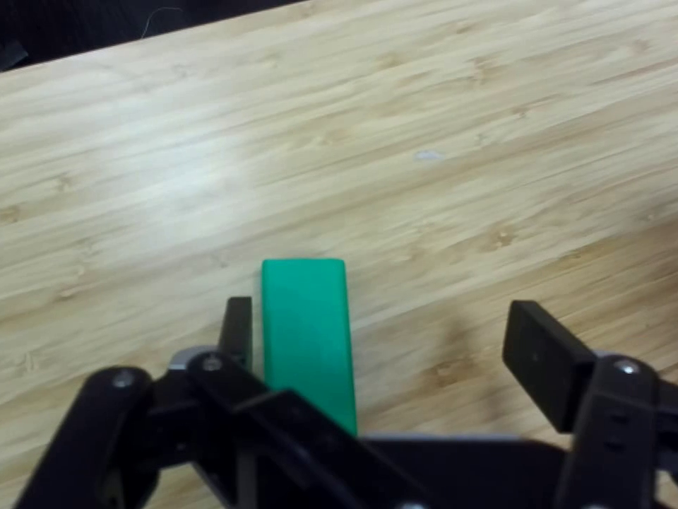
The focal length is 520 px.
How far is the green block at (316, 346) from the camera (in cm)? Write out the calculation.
Physical span ≈ 2.9 cm
Edges: (262, 350), (351, 344)
Span in pixels = √((351 - 262)² + (350 - 344)²) = 89 px
Distance from the camera = focal length × physical span / span in pixels = 520 × 2.9 / 89 = 16.9 cm
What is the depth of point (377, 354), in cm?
18.2
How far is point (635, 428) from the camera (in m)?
0.091
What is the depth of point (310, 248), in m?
0.190
